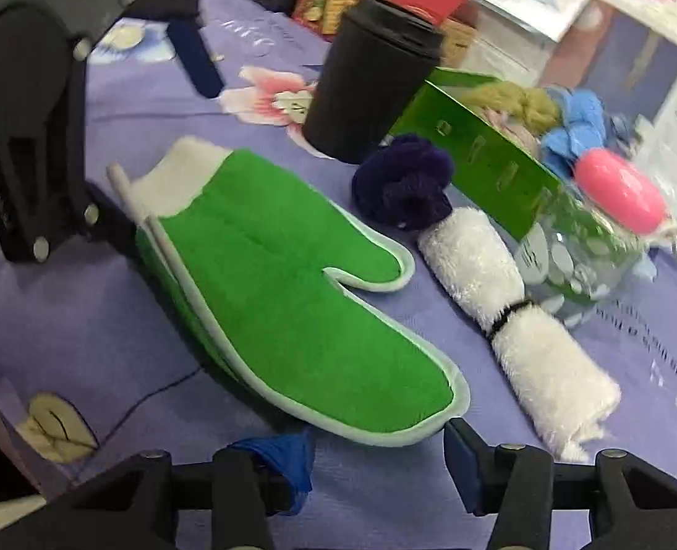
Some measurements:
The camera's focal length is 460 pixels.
Check whether the distance from the camera to the white rolled towel at (513, 317) exceeds 6 inches. Reply YES or NO. Answer: YES
Check whether the distance from the camera to the black lidded cup at (371, 76) exceeds 20 inches. Reply YES or NO. Answer: NO
Check whether the distance from the camera to the pink lid at (621, 191) exceeds 20 inches. Reply YES or NO. Answer: NO
Check whether the distance from the camera to pixel (533, 290) exceeds 20 inches. Reply YES or NO. Answer: NO
Check whether the distance from the camera to the green box at (482, 156) exceeds 20 inches. Reply YES or NO. Answer: NO
Check whether the distance from the camera to pixel (402, 382) exceeds 9 inches. Reply YES or NO. Answer: NO
Can you measure the black lidded cup at (371, 76) to pixel (533, 290)? Tell me briefly. Answer: 7.2 inches or so.
